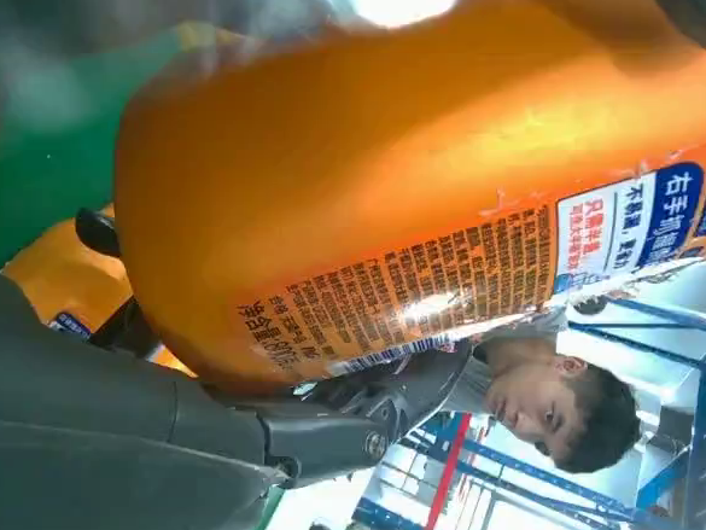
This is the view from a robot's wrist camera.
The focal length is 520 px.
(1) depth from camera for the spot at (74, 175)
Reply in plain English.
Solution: The spot at (74, 175) has a depth from the camera of 315 millimetres.
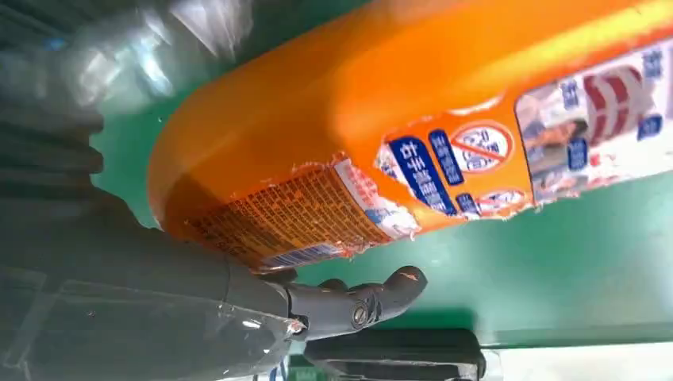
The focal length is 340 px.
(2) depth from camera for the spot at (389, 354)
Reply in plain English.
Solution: The spot at (389, 354) has a depth from the camera of 477 millimetres.
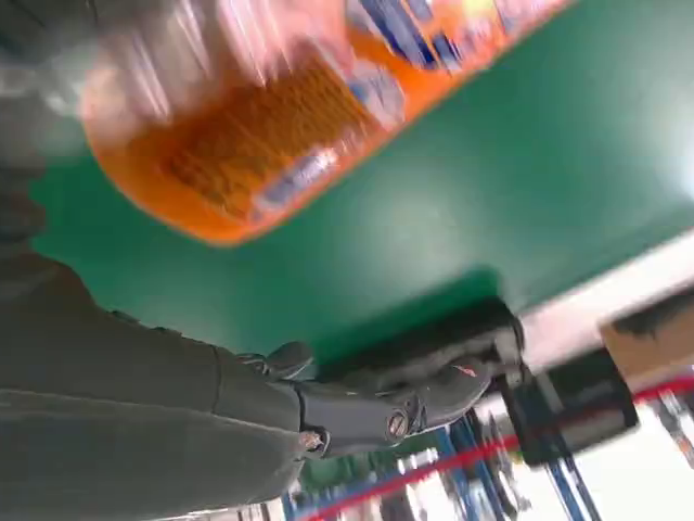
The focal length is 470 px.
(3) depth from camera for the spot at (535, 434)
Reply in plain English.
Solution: The spot at (535, 434) has a depth from the camera of 1429 millimetres.
